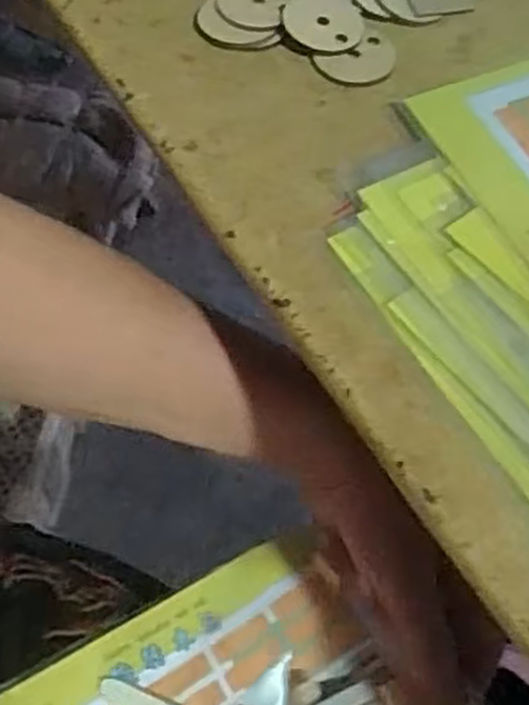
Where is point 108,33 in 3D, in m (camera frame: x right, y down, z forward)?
(-0.066, -0.135, 0.332)

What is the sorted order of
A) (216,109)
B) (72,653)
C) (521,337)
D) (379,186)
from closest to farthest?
(521,337) < (379,186) < (216,109) < (72,653)

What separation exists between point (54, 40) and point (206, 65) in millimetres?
1193

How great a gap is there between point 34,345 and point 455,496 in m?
0.18

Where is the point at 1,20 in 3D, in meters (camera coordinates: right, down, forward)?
(-0.476, -0.601, 1.423)

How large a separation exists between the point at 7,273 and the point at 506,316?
0.19 m

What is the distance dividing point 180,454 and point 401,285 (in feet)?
2.80

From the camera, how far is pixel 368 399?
0.25 m

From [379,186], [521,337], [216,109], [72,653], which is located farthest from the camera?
[72,653]

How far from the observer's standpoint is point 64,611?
395mm

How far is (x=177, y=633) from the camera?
390 millimetres

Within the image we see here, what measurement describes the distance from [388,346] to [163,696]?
0.21m

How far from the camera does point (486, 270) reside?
0.860ft

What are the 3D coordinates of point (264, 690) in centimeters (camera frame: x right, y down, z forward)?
(0.1, 15.0, 38.1)

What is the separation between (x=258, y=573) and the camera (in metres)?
0.41

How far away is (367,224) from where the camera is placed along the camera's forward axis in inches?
10.80

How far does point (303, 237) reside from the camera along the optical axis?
278 mm

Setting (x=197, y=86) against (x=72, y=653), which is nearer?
(x=197, y=86)

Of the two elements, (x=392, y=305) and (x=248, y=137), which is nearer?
(x=392, y=305)

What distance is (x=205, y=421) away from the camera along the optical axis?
0.36 metres

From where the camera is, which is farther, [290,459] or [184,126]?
[290,459]

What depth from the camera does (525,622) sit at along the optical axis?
0.22 meters

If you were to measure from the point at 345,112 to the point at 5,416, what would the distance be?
2.797 ft
